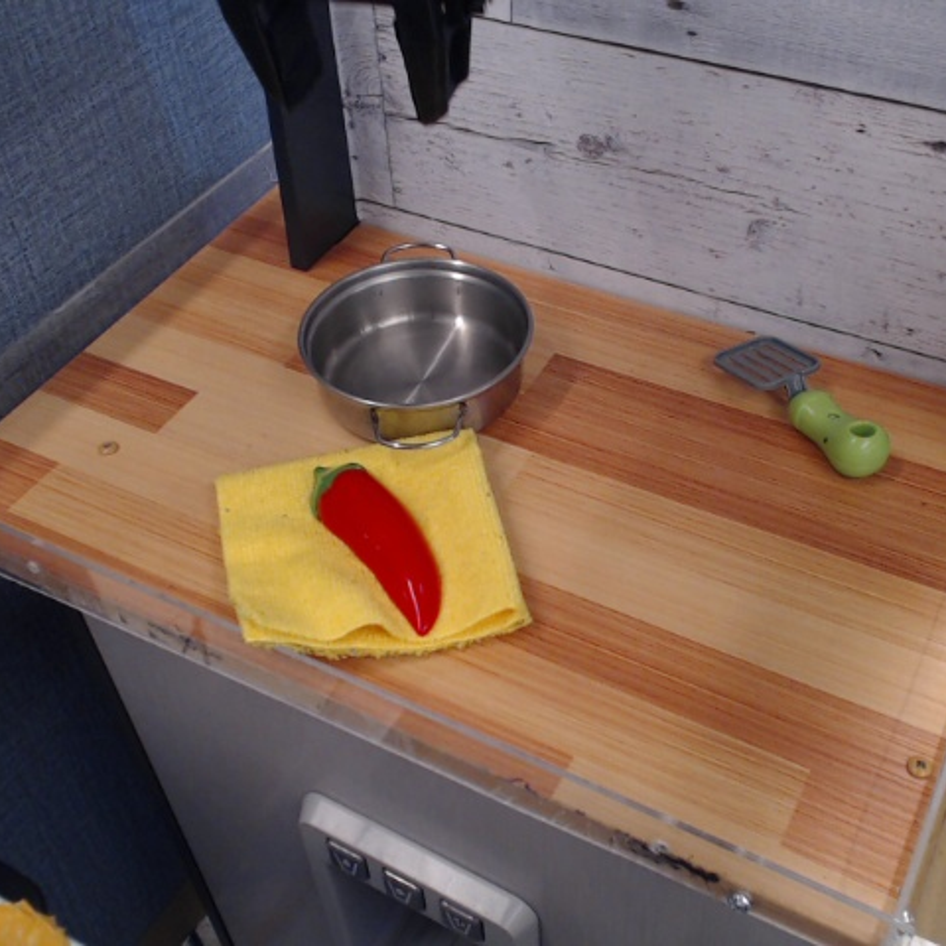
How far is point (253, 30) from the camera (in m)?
0.40
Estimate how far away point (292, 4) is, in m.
0.39
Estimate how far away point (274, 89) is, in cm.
41.4
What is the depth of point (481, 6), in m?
0.37
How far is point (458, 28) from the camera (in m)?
0.40
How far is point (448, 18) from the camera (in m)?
0.38
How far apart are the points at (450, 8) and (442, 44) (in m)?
0.01
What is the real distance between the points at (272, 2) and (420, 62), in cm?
5.7
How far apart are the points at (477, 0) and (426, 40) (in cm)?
2.0
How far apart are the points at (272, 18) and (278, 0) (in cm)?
0.7
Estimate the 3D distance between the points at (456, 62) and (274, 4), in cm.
6.3
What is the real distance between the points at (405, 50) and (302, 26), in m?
0.06
